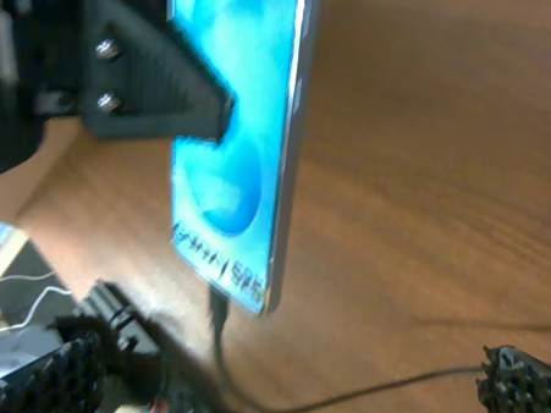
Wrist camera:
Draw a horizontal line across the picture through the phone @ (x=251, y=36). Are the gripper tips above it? No.
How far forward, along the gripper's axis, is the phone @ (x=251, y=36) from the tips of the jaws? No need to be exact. Around 64 millimeters.
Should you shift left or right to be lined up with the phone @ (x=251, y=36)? Left.
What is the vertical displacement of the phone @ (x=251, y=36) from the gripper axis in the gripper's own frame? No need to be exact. Up: 72 millimeters.
